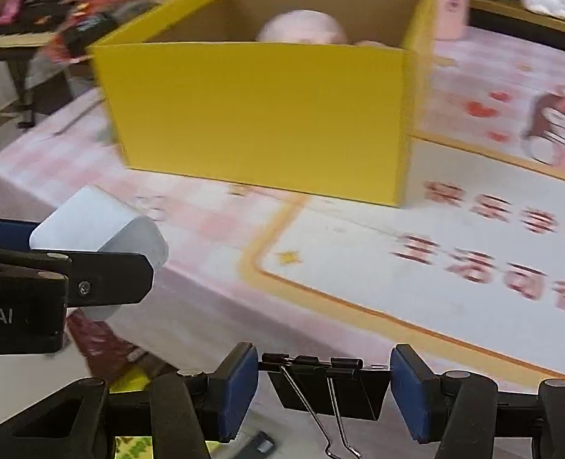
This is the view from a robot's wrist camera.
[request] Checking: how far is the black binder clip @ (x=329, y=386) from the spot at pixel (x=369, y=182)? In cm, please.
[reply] about 19.5 centimetres
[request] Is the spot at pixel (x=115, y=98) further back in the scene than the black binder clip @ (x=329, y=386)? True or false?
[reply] true
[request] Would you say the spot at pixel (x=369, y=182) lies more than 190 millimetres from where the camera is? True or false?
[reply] true
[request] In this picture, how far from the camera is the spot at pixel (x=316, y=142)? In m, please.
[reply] about 0.298 metres
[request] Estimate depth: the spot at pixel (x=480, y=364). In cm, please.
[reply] about 21.8 centimetres
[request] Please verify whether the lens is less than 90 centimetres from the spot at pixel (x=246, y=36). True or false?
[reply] true
